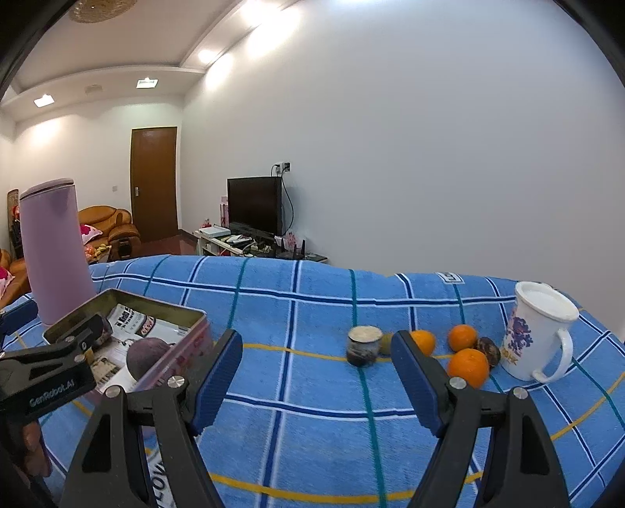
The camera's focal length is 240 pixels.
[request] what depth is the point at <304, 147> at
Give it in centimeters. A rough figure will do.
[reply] around 158 centimeters
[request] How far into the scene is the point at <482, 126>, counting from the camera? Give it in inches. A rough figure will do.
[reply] around 31 inches
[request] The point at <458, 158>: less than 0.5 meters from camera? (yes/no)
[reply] no
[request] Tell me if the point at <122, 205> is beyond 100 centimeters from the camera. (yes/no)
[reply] yes
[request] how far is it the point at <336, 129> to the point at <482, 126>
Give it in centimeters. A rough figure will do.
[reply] around 90 centimeters
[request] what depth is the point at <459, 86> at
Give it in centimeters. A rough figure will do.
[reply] around 77 centimeters
